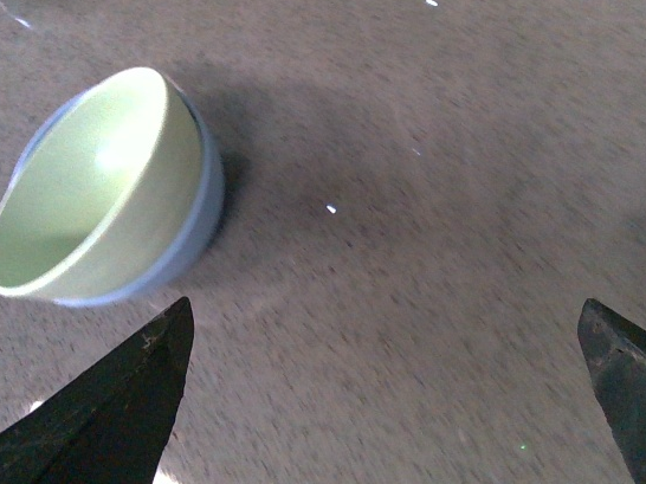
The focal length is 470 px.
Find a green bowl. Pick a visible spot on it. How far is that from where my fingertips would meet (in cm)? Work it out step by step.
Where the fingertips would meet: at (374, 311), depth ≈ 10.0 cm
Green bowl: at (90, 193), depth ≈ 30.2 cm
Ahead = object depth − fingertip depth = 30.2 − 10.0 = 20.2 cm
Right of the fingertips ≈ -16.7 cm
Down from the fingertips ≈ -3.0 cm
Distance = √(ahead² + right² + down²) = √(20.2² + (-16.7)² + (-3.0)²) = 26.4 cm
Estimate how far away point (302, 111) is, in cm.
31.3
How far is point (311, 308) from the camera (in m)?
0.267
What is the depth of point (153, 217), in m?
0.221
